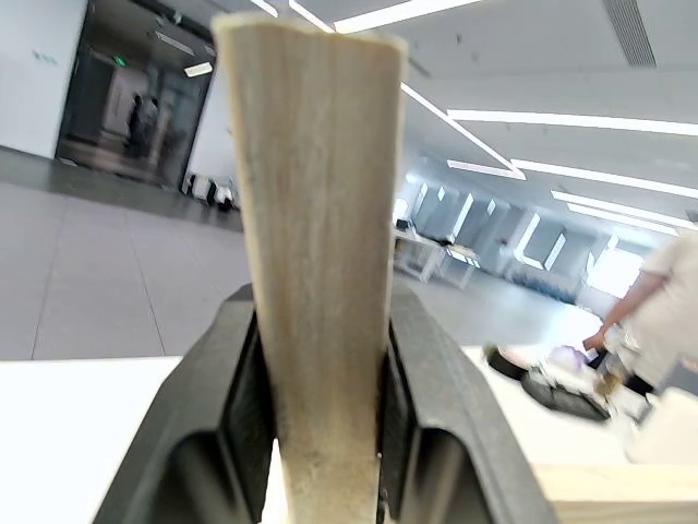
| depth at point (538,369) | 81 centimeters |
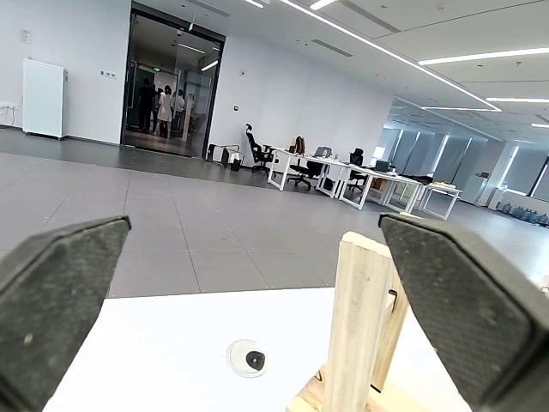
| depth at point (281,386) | 33 centimeters |
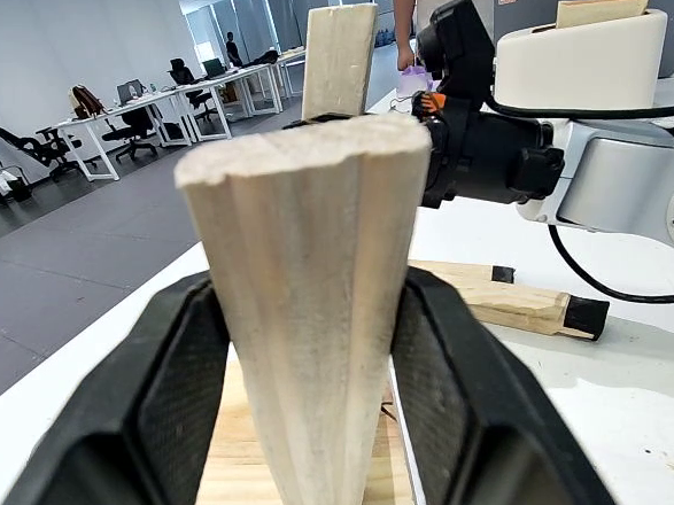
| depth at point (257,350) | 8 centimeters |
